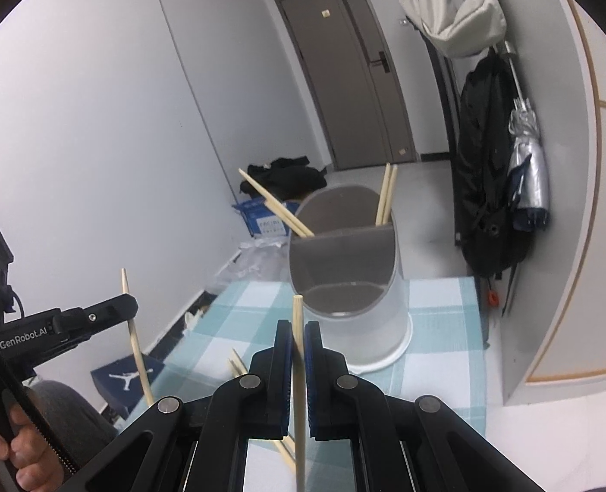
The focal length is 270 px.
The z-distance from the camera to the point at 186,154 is 97.8 centimetres.
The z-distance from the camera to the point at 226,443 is 4.9 centimetres.
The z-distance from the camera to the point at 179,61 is 90.7 centimetres.
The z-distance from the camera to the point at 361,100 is 176.4 centimetres.
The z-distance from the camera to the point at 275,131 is 153.8 centimetres.
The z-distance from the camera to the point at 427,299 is 30.4 centimetres.
